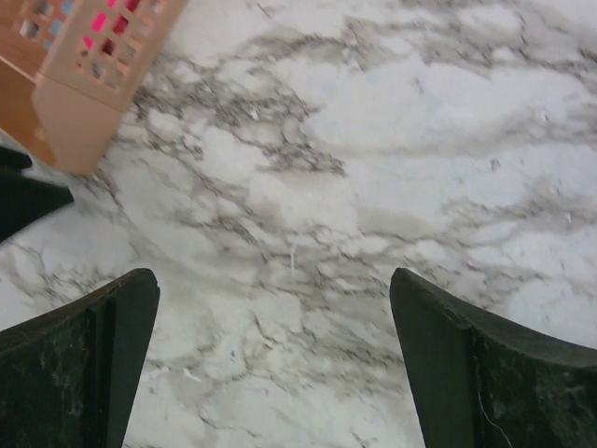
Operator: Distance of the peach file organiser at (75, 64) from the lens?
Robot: 0.290 meters.
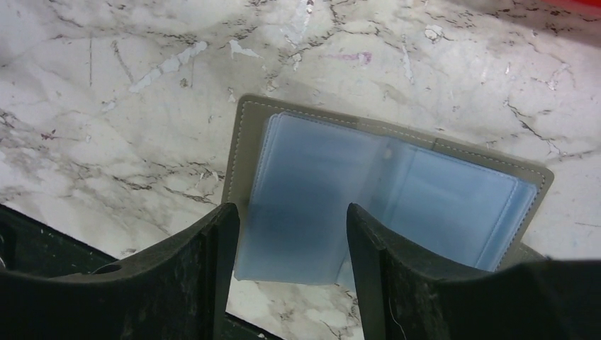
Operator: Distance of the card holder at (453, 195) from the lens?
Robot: 0.158 meters.
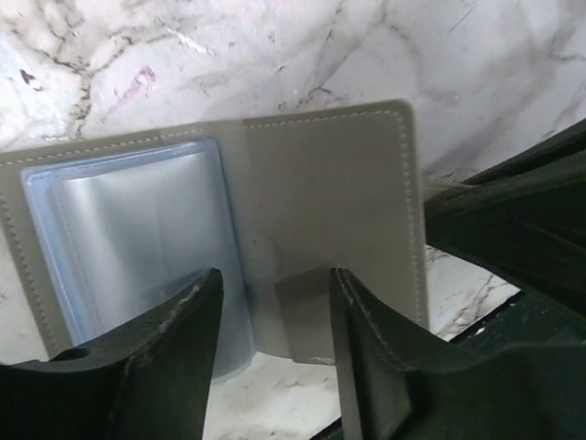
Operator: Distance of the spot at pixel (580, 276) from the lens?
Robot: 0.126 meters.
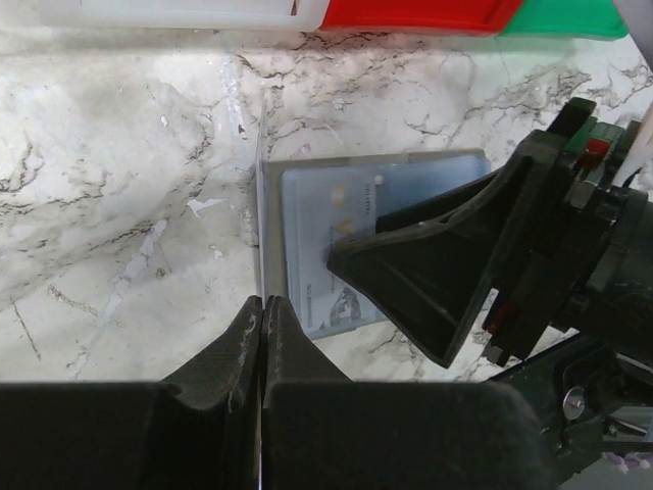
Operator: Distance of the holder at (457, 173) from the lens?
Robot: 0.302 meters.
